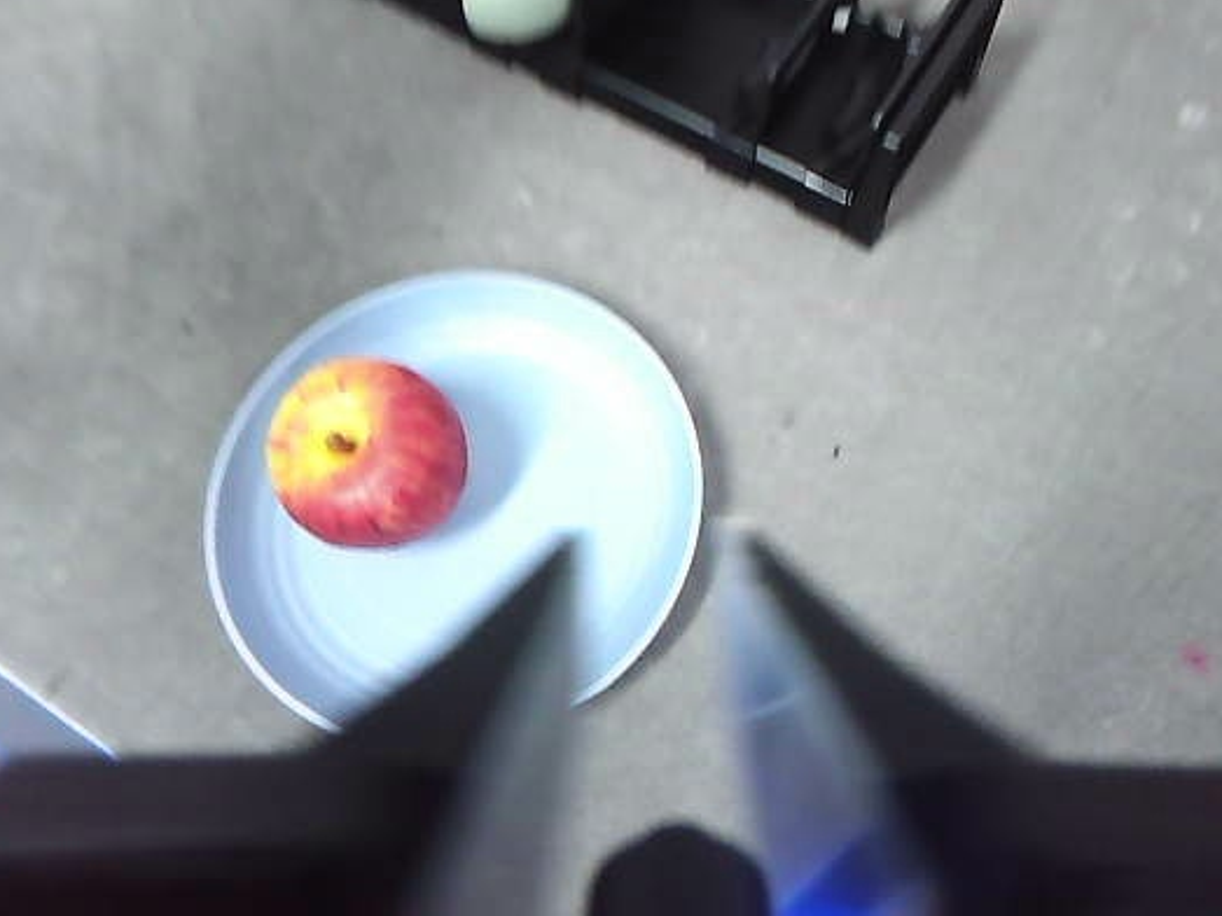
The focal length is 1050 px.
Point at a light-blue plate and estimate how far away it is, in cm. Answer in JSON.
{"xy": [580, 426], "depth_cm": 46.1}
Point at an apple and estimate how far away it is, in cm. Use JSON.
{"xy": [368, 447], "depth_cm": 38.3}
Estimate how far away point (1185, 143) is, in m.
0.519
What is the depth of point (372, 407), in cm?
38.9
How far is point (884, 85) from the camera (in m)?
0.517
